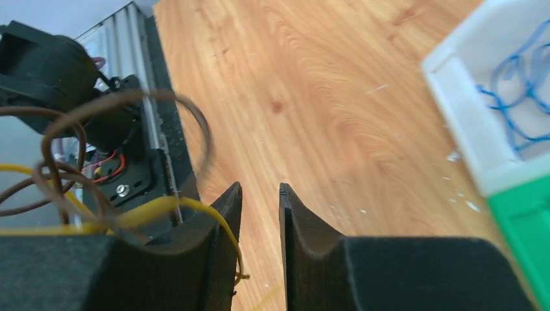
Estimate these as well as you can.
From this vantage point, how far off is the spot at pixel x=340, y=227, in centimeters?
23.4 cm.
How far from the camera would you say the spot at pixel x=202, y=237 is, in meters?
0.076 m.
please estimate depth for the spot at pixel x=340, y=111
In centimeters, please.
27.9 cm.
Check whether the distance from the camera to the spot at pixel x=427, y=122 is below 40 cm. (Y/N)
Y.
